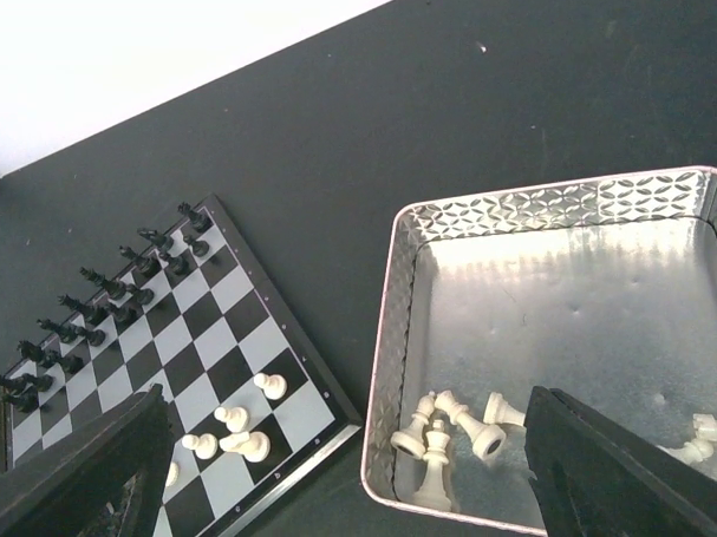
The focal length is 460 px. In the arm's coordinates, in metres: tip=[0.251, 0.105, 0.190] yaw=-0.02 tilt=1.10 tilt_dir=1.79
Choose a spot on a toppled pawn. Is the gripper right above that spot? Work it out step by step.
Toppled pawn: at (201, 223)
Where the gripper would land: (494, 503)
Offset right in the picture ≈ -0.220 m
Offset up in the picture ≈ 0.235 m
Picture right, in the arm's axes = (cos(yaw), sin(yaw)) = (cos(-0.02), sin(-0.02)) = (1.000, -0.020)
Picture up, in the arm's axes = (-sin(yaw), cos(yaw)) = (0.020, 1.000)
Move = offset right × picture right + offset up × picture up = -0.220 × (1.000, -0.020) + 0.235 × (0.020, 1.000) = (-0.215, 0.239) m
New position = tip + move = (0.251, 0.105) + (-0.215, 0.239) = (0.036, 0.344) m
Length of the move = √((-0.215)² + 0.239²) = 0.321 m
Lined up (within 0.02 m)? 0.321 ≥ 0.02, so no
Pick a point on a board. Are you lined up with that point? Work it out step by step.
Board: at (216, 325)
Where the gripper would land: (494, 503)
Offset right in the picture ≈ -0.186 m
Offset up in the picture ≈ 0.128 m
Picture right, in the arm's axes = (cos(yaw), sin(yaw)) = (cos(-0.02), sin(-0.02)) = (1.000, -0.020)
Picture up, in the arm's axes = (-sin(yaw), cos(yaw)) = (0.020, 1.000)
Move = offset right × picture right + offset up × picture up = -0.186 × (1.000, -0.020) + 0.128 × (0.020, 1.000) = (-0.183, 0.132) m
New position = tip + move = (0.251, 0.105) + (-0.183, 0.132) = (0.068, 0.237) m
Length of the move = √((-0.183)² + 0.132²) = 0.226 m
Lined up (within 0.02 m)? 0.226 ≥ 0.02, so no
